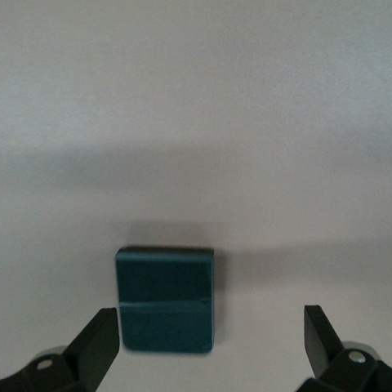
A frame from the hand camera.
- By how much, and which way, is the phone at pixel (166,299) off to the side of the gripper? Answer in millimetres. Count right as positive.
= -36
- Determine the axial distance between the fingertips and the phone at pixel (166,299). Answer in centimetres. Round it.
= 6
